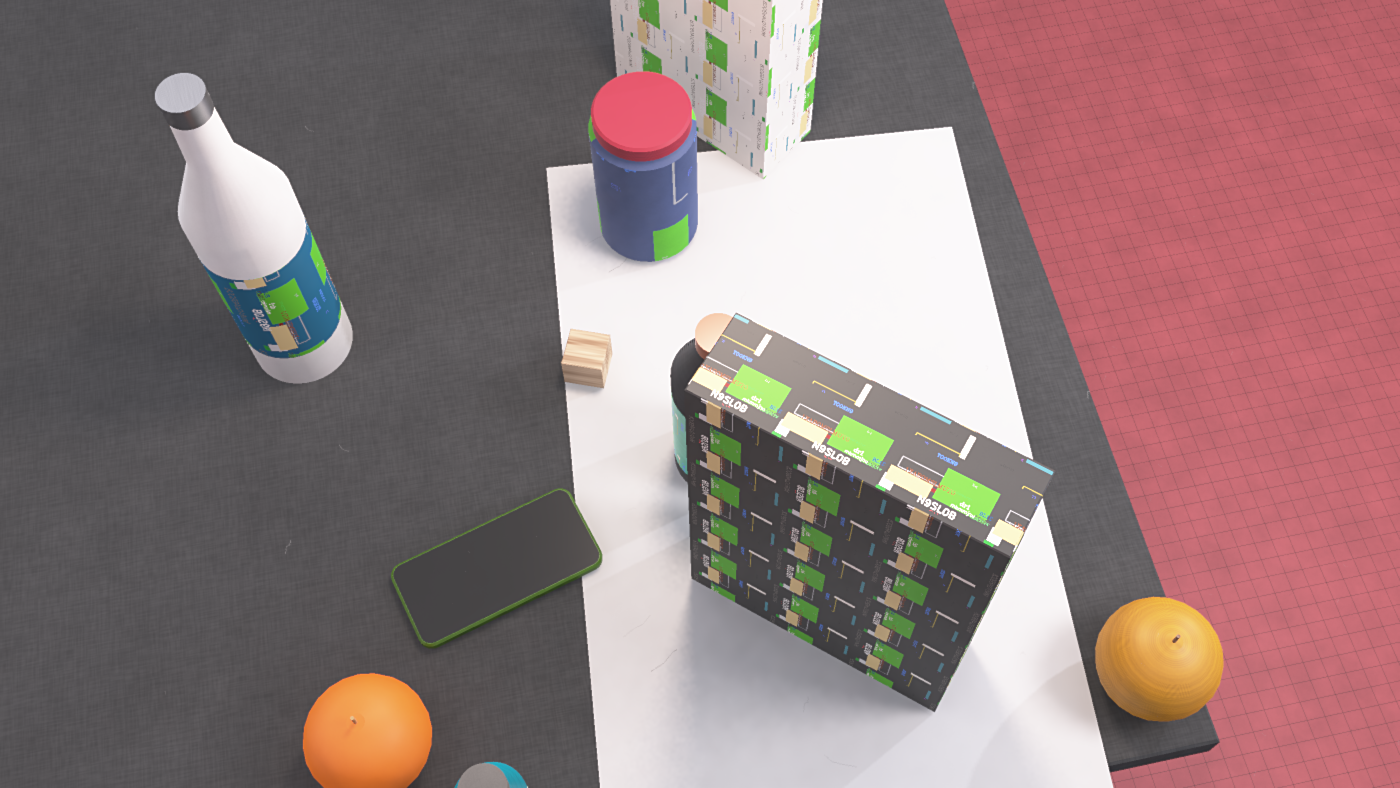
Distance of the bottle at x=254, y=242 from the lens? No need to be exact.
About 972 mm.
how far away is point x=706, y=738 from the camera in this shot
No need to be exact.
1008 mm from the camera.
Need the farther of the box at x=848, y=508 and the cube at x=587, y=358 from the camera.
My answer is the cube.
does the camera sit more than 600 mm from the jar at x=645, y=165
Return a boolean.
True
